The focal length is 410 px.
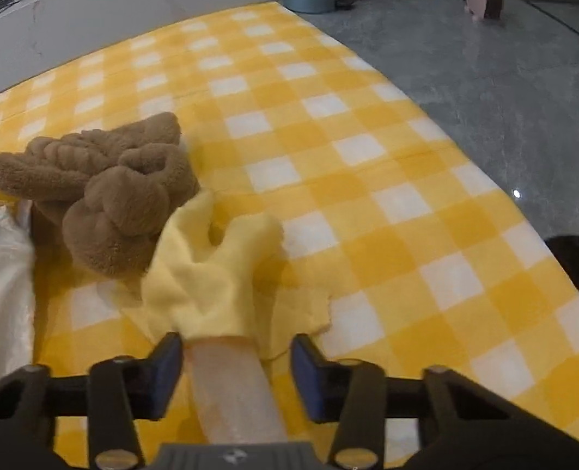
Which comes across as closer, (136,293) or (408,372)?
(408,372)

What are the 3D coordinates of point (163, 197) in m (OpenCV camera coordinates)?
(-0.057, -0.017, 0.180)

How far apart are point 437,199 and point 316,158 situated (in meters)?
0.080

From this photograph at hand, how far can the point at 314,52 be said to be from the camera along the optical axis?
0.348m

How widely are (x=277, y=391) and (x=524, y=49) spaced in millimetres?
1539

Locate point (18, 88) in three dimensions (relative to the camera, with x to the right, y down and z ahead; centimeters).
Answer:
(-30.9, -17.6, 37.7)

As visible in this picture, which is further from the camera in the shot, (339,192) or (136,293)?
(339,192)

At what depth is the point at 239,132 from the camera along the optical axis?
278 millimetres

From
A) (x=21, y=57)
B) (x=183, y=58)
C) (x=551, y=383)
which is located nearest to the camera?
(x=551, y=383)

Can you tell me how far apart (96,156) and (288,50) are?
226 mm

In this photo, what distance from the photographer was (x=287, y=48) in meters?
0.355

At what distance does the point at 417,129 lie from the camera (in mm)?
271

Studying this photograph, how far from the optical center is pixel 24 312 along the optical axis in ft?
0.573

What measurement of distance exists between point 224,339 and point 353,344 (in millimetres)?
68

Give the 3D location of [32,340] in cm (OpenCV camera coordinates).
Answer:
(-13.1, 5.5, 17.6)

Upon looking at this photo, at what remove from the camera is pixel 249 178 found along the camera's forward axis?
0.249 m

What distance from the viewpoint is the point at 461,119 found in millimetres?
928

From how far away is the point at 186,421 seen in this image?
0.159 m

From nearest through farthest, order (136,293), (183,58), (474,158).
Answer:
(136,293) → (183,58) → (474,158)

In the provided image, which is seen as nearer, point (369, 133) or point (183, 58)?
point (369, 133)

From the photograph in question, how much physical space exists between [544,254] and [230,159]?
204mm

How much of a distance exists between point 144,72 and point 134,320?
262 mm

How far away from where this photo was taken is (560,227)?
2.327 ft
